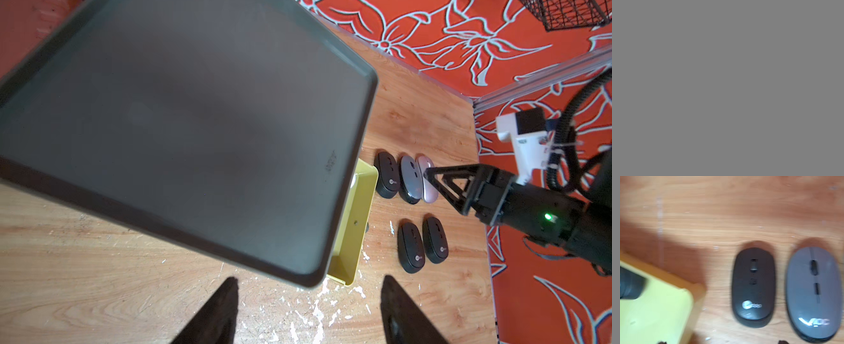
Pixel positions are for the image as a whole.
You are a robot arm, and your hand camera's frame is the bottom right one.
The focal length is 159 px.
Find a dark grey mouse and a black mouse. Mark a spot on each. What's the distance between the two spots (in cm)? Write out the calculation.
Dark grey mouse: pixel (814, 294), depth: about 18.3 cm
Black mouse: pixel (754, 286), depth: about 19.9 cm
Gap in the image plane: about 6.7 cm
Depth gap = 19.9 - 18.3 = 1.6 cm
Total distance = sqrt(gap in the image plane^2 + depth gap^2) = sqrt(6.7^2 + 1.6^2) = 6.9 cm
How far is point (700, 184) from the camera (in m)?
0.25
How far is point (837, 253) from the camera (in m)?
0.20
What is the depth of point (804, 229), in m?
0.21
